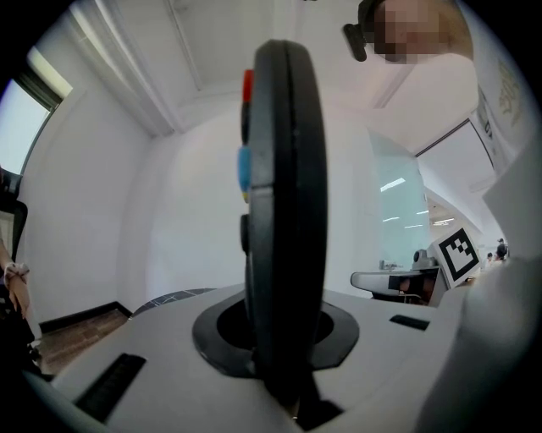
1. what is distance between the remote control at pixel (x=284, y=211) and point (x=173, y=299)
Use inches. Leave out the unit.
30.4
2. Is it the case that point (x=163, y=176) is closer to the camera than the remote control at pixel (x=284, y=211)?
No
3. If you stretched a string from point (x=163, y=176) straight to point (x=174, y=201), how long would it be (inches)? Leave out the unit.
12.1
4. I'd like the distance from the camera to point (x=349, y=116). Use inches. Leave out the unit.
40.4
